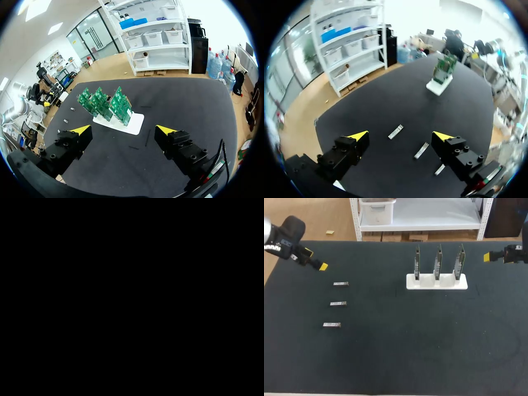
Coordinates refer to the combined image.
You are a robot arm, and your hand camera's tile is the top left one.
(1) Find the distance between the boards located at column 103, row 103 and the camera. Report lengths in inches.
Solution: About 11.0 inches.
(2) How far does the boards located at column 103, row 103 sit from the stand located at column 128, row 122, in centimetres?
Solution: I'd say 10.3 centimetres.
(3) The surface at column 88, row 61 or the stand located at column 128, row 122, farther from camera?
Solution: The surface at column 88, row 61.
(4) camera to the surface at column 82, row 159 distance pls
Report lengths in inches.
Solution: Roughly 10.0 inches.
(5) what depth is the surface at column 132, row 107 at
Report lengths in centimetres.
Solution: Approximately 35.2 centimetres.
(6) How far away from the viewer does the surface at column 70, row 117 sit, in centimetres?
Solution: Its depth is about 46.5 centimetres.
